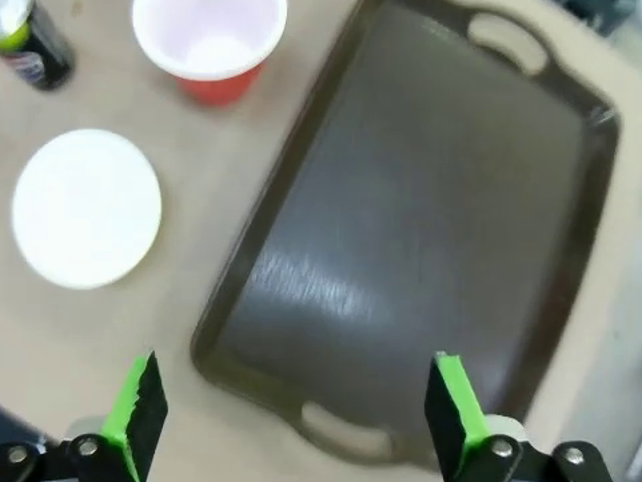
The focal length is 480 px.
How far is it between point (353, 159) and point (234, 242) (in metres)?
0.117

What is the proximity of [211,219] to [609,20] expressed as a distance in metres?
1.425

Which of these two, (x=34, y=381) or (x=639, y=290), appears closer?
(x=34, y=381)

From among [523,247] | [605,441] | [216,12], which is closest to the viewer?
[216,12]

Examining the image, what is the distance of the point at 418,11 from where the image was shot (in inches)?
15.91

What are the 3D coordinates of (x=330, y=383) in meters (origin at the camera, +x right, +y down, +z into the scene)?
(0.008, 0.116, 0.381)

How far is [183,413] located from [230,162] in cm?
20.7

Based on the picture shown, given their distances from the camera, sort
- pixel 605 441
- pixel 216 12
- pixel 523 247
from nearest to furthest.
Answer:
pixel 216 12
pixel 523 247
pixel 605 441

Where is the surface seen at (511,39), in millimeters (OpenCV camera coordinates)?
(188, -193, 419)

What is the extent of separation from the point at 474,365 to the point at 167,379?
0.259 m

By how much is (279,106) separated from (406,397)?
264 millimetres

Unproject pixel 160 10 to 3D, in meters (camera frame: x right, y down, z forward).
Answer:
(-0.108, -0.159, 0.294)

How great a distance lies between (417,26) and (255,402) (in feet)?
1.147

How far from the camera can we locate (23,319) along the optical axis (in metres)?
0.349

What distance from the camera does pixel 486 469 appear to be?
3.38 inches

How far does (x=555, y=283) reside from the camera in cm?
40.9

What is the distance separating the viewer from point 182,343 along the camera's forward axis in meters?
0.368

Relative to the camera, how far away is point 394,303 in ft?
1.284

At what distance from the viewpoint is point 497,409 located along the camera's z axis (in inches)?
15.71

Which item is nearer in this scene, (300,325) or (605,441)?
(300,325)

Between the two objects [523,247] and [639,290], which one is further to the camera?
[639,290]

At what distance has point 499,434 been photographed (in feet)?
0.317

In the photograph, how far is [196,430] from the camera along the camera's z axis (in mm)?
366
